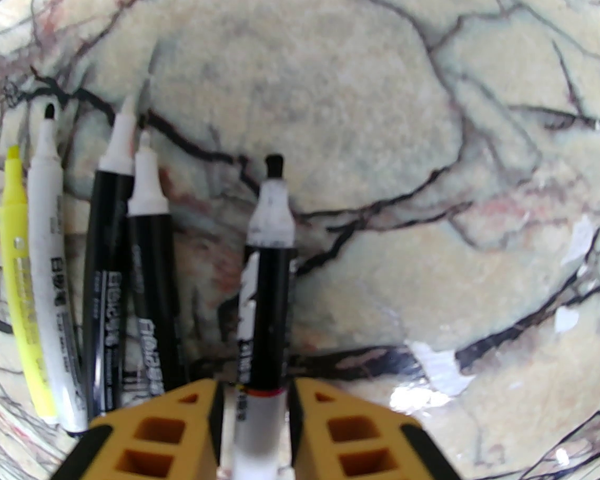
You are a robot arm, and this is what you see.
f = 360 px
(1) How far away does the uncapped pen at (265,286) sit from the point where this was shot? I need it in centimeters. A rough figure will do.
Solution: About 9 cm from the camera.
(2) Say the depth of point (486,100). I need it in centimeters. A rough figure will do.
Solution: Its depth is about 10 cm.
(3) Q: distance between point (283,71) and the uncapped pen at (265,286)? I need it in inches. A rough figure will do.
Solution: They're about 3 in apart.
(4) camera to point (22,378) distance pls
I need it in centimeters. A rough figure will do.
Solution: Close to 12 cm.
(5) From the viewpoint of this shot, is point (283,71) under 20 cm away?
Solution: Yes
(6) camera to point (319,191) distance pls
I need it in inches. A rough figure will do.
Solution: I'd estimate 4 in.
